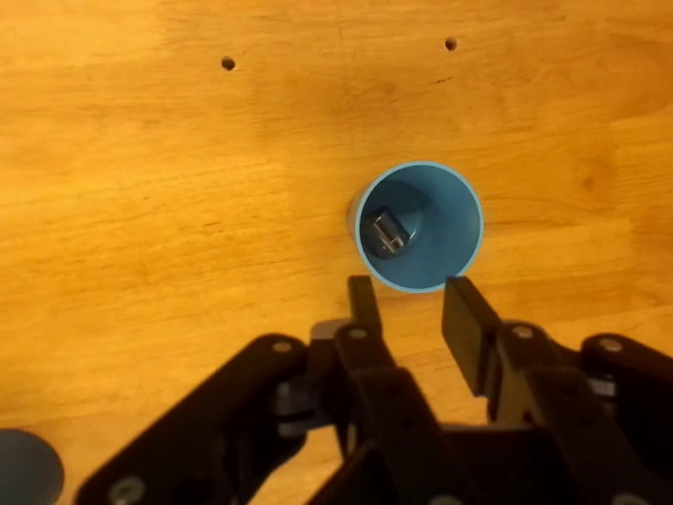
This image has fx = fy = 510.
Of pixel (177, 175) and pixel (164, 456), the lower depth value goes to pixel (164, 456).
Between pixel (385, 440) and pixel (406, 125), the object deeper in the scene is pixel (406, 125).
The estimated distance from the light blue cup @ (452, 224) to pixel (155, 233) is 0.203 m.
Pixel (164, 456) and pixel (73, 88) sit about 0.325 m from each other.
